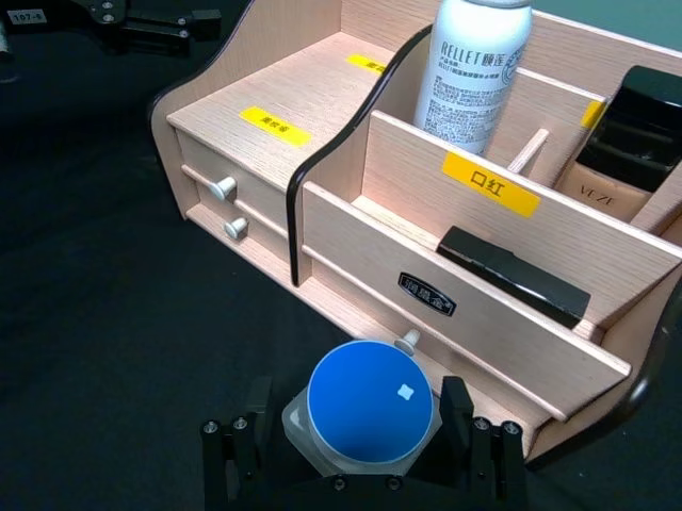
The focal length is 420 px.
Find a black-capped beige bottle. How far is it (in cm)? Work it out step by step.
Pixel: (623, 139)
Edges: (599, 120), (674, 169)
Size in pixels = √((674 - 599)² + (169 - 120)²) = 90 px
Physical size ≈ 3.8 cm
Distance = focal length × physical size / size in pixels = 420 × 3.8 / 90 = 17.7 cm
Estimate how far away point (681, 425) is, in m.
0.23
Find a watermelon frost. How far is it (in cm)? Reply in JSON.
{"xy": [368, 409], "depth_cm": 17.5}
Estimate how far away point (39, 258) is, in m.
0.28
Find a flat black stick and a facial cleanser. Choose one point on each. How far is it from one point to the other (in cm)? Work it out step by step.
Flat black stick: at (512, 277), depth ≈ 20.9 cm
Facial cleanser: at (474, 64), depth ≈ 18.6 cm
Offset across the image ≈ 10.0 cm
Depth offset = 20.9 - 18.6 = 2.3 cm
Straight-line distance = √(offset across the image² + depth offset²) = √(10.0² + 2.3²) = 10.3 cm
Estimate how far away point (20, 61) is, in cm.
45.2
